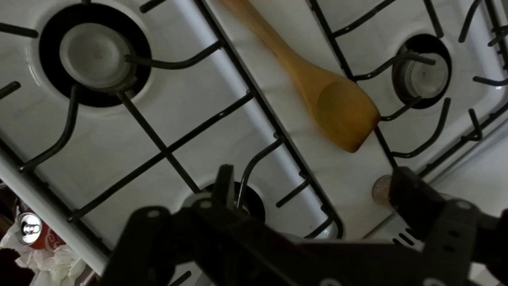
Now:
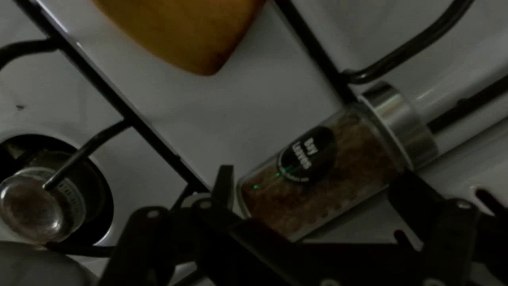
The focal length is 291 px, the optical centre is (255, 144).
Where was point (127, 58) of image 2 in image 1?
[312, 143]
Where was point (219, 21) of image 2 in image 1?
[360, 131]
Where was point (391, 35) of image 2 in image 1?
[404, 137]
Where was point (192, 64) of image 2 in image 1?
[348, 147]
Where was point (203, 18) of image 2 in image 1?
[354, 130]
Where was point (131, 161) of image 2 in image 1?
[283, 196]
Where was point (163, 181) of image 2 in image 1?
[298, 207]
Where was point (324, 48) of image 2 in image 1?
[385, 142]
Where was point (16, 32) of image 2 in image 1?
[249, 126]
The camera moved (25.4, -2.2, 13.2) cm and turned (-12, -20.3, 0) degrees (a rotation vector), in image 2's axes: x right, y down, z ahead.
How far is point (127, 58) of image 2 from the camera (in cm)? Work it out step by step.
Same point in image 1: (312, 143)
Lens distortion: small
Corrected for the turn = (312, 143) rotated by (12, 20.3, 0) degrees = (436, 75)
Parallax in x = 436 - 127 = 309 px
Pixels from centre = 436 - 255 = 181 px
Depth = (focal length * move right - pixels from centre * move ahead) / parallax = (291 * 25.4 - 181 * 13.2) / 309 = (7391.4 - 2389.2) / 309 = 5002.2 / 309 = 16.2 cm
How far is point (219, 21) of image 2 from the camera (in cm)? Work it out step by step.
Same point in image 1: (360, 131)
Lens distortion: small
Corrected for the turn = (360, 131) rotated by (12, 20.3, 0) degrees = (508, 57)
Parallax in x = 508 - 219 = 289 px
Pixels from centre = 508 - 255 = 253 px
Depth = (focal length * move right - pixels from centre * move ahead) / parallax = (291 * 25.4 - 253 * 13.2) / 289 = (7391.4 - 3339.6) / 289 = 4051.8 / 289 = 14.0 cm
